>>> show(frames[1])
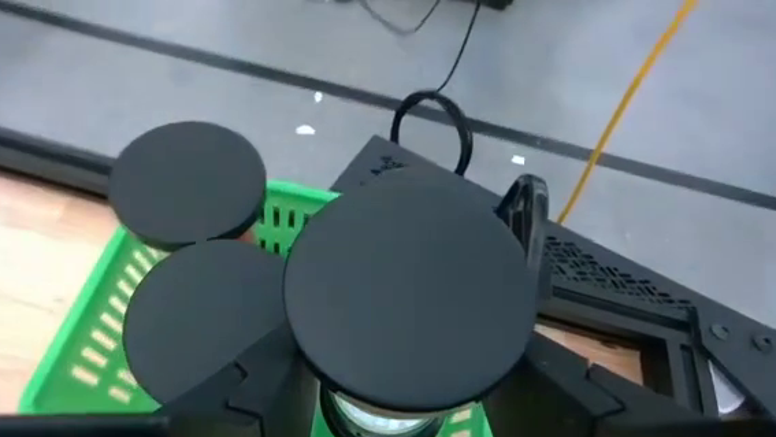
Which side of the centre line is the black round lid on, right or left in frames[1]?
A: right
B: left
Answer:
B
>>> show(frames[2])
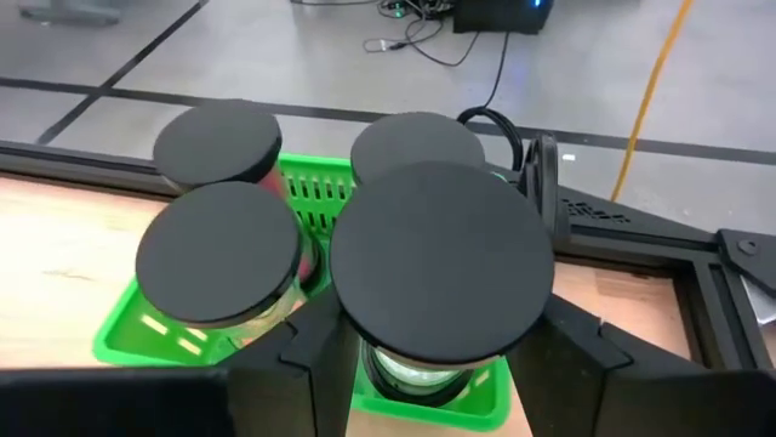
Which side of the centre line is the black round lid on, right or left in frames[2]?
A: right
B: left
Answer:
B
